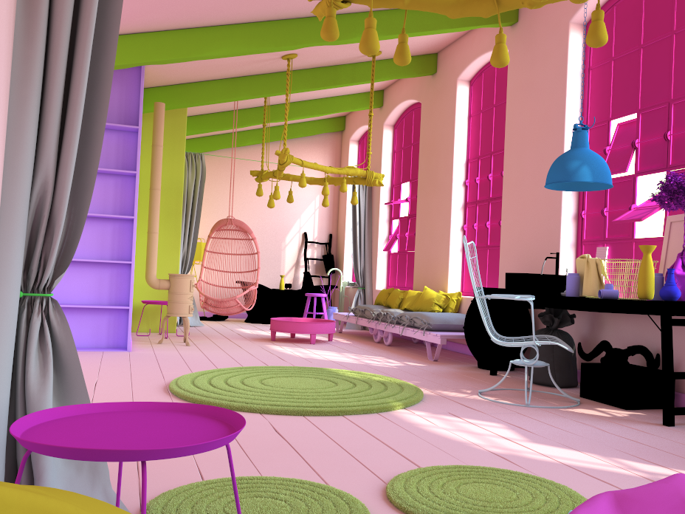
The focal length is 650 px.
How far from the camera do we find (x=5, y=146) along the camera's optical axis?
2.27 m

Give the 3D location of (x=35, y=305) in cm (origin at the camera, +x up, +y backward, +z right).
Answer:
(-17, -235, -110)

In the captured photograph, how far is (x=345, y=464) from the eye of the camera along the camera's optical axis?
9.97 feet

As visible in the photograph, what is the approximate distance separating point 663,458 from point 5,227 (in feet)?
10.7

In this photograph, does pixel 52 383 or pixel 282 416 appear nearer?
pixel 52 383

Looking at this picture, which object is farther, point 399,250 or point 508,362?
point 399,250

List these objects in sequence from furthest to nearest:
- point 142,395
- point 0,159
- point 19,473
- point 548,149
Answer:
point 548,149 → point 142,395 → point 0,159 → point 19,473

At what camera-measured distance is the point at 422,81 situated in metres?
9.78

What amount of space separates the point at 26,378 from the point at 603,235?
5.34 metres

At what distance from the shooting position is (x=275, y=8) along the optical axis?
6201 mm

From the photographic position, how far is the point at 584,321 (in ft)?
19.9

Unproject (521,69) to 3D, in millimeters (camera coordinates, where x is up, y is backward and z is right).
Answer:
(2079, -7301, 1991)

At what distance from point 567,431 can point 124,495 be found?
2648 mm

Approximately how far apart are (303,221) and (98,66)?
34.6ft

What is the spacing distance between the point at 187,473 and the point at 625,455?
226cm

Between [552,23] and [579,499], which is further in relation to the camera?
[552,23]

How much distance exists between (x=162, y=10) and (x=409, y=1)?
9.55 ft

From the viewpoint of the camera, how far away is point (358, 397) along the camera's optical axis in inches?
176

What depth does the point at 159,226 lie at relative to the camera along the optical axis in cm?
903

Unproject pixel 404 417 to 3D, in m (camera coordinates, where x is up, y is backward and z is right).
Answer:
(-1.02, -4.13, 0.39)

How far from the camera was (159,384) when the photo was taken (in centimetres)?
495

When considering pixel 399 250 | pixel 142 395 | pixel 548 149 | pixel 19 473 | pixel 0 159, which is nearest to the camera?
pixel 19 473

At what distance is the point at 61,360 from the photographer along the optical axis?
2.38 metres
